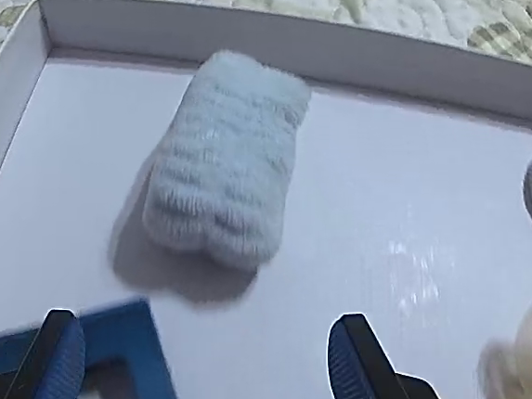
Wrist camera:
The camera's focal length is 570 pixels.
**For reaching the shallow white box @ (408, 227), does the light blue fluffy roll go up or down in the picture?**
down

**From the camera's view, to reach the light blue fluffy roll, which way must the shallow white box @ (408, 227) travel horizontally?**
left

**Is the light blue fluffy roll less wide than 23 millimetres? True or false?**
false

